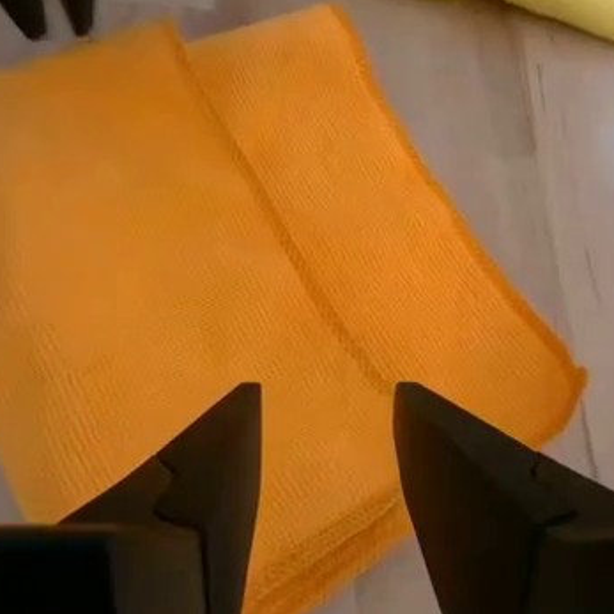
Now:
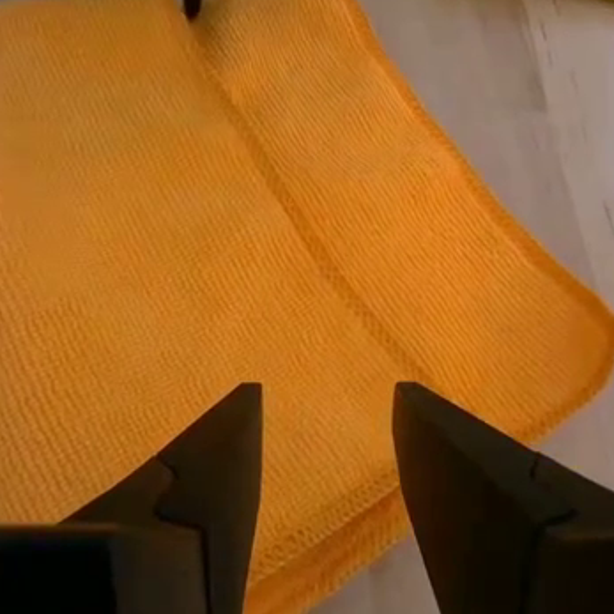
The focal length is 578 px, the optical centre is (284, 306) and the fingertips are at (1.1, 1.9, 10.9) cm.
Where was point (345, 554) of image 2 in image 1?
[337, 567]
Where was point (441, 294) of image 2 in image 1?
[429, 337]
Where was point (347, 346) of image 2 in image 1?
[343, 386]
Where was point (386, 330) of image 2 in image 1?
[378, 371]
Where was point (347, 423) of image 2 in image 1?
[343, 454]
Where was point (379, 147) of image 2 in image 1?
[378, 196]
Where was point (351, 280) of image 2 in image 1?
[348, 324]
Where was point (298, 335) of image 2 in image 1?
[300, 374]
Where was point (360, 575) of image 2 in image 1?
[348, 588]
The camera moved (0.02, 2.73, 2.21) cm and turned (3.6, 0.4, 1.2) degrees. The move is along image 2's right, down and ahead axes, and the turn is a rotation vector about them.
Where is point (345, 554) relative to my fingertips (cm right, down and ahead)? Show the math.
Same point in image 1: (337, 567)
Lens distortion: small
Without the rotation = (337, 567) rotated by (-3.6, -0.4, -1.2) degrees = (341, 611)
Shift in y = 611 - 554 = 57 px
Pixels from centre = 611 - 306 = 305 px
Depth = (focal length * move down - pixels from centre * move ahead) / shift = (578 * 2.73 - 305 * 2.21) / 57 = (1577.94 - 674.05) / 57 = 903.89 / 57 = 15.9 cm
Right of the camera = (x - centre x) * depth / focal length = (345 - 284) * 15.9 / 578 = 1.7 cm
Down from the camera = (y - centre y) * depth / focal length = (554 - 306) * 15.9 / 578 = 6.8 cm
From the fingertips = (right, down, depth) - fingertips = (1.7, 6.8, 15.9) - (1.1, 1.9, 10.9) = (0.6, 4.9, 5.0) cm
If I closed now, would that point be between the fingertips? no
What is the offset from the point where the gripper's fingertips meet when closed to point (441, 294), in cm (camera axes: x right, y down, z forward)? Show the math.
Same point in image 1: (429, 337)
Lens distortion: small
Without the rotation = (429, 337) rotated by (-3.6, -0.4, -1.2) degrees = (426, 370)
Shift in y = 370 - 294 = 76 px
Pixels from centre = 370 - 306 = 64 px
Depth = (focal length * move down - pixels from centre * move ahead) / shift = (578 * 2.73 - 64 * 2.21) / 76 = (1577.94 - 141.44) / 76 = 1436.5 / 76 = 18.9 cm
Right of the camera = (x - centre x) * depth / focal length = (441 - 284) * 18.9 / 578 = 5.1 cm
Down from the camera = (y - centre y) * depth / focal length = (294 - 306) * 18.9 / 578 = -0.4 cm
From the fingertips = (right, down, depth) - fingertips = (5.1, -0.4, 18.9) - (1.1, 1.9, 10.9) = (4.0, -2.3, 8.0) cm
If I closed now, would that point be between the fingertips? no
